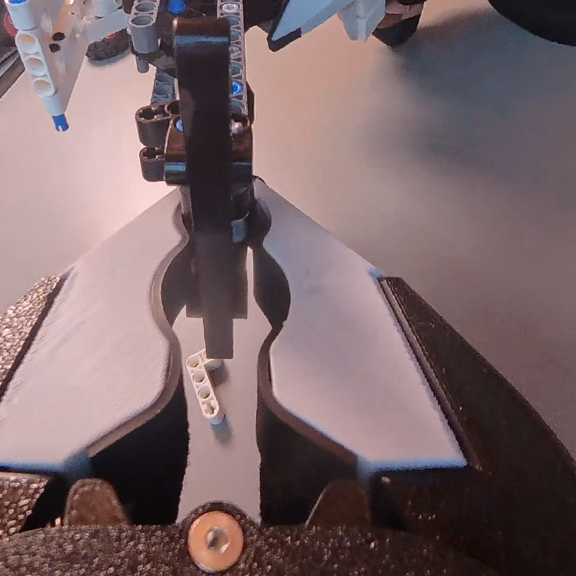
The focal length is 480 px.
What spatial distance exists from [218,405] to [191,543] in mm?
153

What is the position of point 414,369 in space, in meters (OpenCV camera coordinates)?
(0.019, 0.013, 0.083)

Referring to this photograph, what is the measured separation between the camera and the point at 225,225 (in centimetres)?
10.5

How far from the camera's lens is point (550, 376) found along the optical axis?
0.639 feet

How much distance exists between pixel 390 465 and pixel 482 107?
26.3cm

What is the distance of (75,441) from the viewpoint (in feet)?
0.215

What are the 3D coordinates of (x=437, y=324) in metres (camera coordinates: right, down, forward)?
(0.026, 0.006, 0.091)

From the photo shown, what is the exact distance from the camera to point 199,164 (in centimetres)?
9.3

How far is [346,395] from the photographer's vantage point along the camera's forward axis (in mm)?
77

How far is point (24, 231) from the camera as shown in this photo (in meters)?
0.307

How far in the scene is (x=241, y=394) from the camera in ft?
0.703

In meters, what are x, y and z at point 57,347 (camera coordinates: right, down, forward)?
(-0.039, 0.010, 0.078)

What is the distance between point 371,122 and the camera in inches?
11.53

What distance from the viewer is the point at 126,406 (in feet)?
0.232
